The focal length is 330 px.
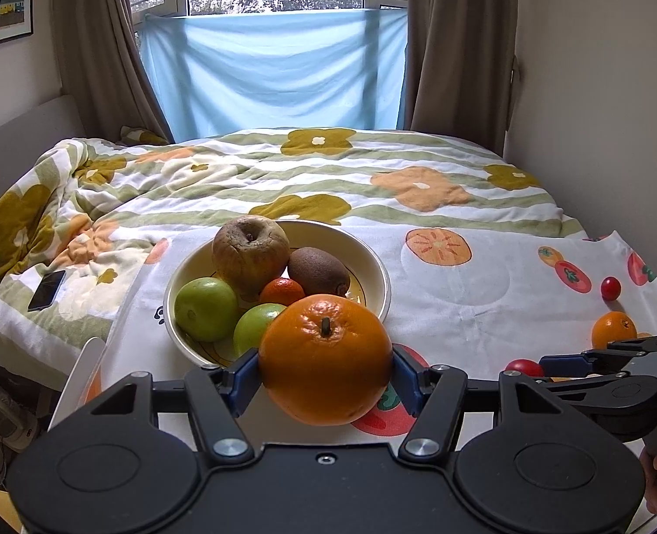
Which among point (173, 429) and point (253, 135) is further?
point (253, 135)

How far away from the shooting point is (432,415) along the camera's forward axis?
0.074 meters

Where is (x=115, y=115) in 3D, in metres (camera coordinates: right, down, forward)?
(-1.098, -0.800, 1.289)

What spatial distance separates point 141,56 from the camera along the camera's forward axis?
1177 millimetres

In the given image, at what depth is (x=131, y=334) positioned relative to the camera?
26.4 centimetres

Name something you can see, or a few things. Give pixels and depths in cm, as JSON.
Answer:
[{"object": "cream bowl", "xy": [382, 278], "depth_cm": 28.1}, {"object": "large orange", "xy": [325, 361], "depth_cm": 11.6}, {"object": "wrinkled brown apple", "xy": [250, 256], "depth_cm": 26.7}, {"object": "printed cloth", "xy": [463, 290], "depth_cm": 31.9}, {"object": "kiwi", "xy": [317, 270], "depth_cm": 27.8}, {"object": "small mandarin", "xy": [283, 292], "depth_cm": 25.8}]

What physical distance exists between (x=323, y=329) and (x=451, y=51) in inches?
58.98

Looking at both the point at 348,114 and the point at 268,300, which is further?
the point at 348,114

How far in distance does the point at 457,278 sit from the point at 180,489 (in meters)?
0.336

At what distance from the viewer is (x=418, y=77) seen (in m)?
1.287

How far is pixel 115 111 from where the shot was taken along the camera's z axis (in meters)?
1.277

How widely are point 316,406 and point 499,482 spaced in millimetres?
82

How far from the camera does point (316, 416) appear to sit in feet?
0.393

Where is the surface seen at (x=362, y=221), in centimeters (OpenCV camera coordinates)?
(7.6, -10.1, 71.6)

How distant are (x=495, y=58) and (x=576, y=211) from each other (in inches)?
31.44

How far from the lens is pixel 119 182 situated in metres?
0.912

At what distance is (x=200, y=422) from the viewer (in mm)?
69

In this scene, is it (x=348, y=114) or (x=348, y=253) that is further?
(x=348, y=114)
